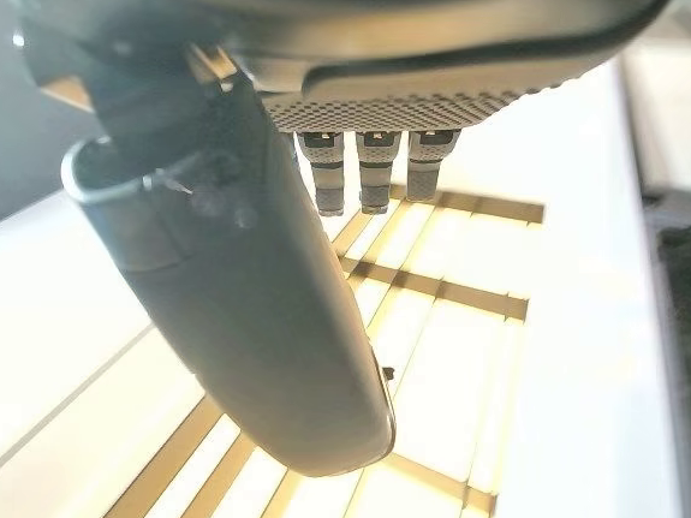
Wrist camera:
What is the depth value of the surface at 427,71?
5.6cm
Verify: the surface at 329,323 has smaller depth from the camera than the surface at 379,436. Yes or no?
yes
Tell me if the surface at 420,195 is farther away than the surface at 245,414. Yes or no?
yes
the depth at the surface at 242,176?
4.7cm
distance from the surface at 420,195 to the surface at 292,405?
13.2cm
